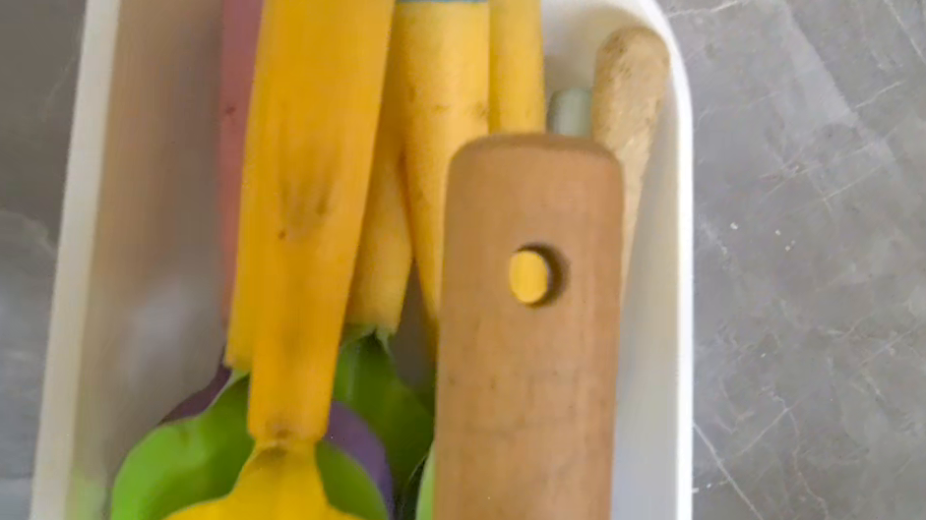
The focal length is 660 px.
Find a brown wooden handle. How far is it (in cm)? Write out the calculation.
Pixel: (529, 361)
Opposite edges: (434, 491), (609, 499)
Size in pixels = √((609 − 434)² + (499 − 491)²) = 175 px
True size ≈ 2.1 cm
Depth = focal length × true size ÷ size in pixels = 660 × 2.1 ÷ 175 = 7.9 cm
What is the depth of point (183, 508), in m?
0.156
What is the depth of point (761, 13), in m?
0.326
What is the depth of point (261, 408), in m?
0.141
